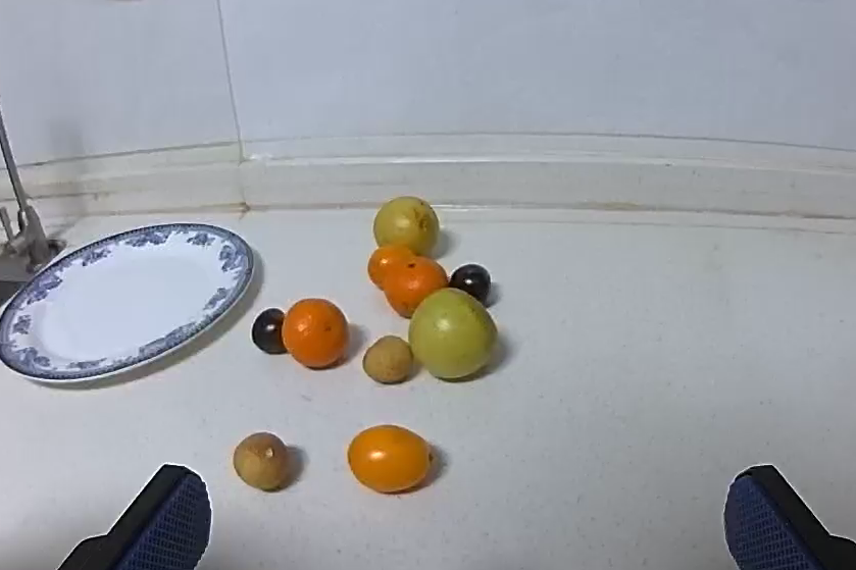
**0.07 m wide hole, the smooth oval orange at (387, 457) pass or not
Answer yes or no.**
yes

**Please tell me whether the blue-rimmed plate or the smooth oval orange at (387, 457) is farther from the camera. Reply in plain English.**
It would be the blue-rimmed plate.

